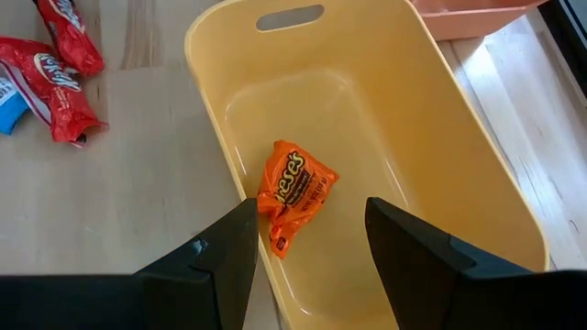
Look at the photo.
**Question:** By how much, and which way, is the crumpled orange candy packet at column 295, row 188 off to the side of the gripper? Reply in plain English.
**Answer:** Something like 0.8 centimeters left.

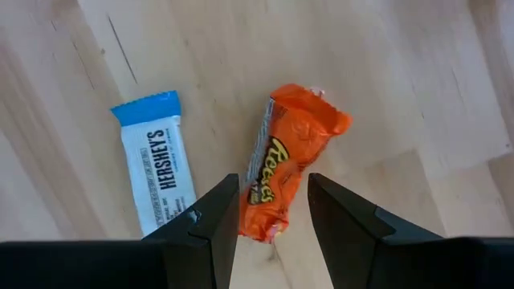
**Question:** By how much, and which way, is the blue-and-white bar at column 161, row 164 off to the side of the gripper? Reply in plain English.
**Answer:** Something like 5.9 centimeters left.

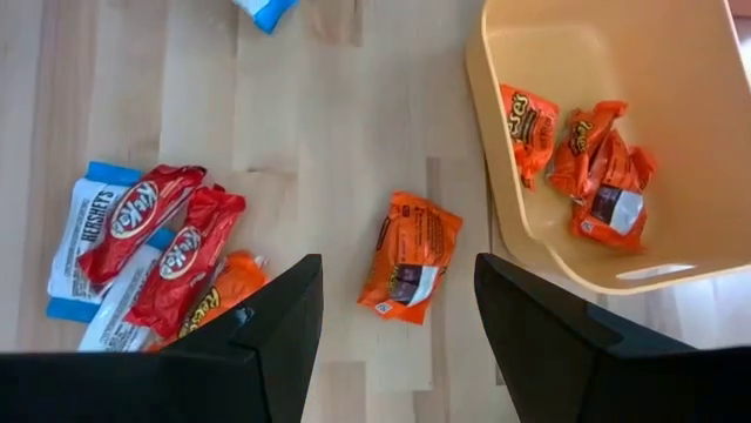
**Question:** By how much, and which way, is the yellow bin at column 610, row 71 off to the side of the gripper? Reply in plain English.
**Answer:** Something like 17.2 centimeters right.

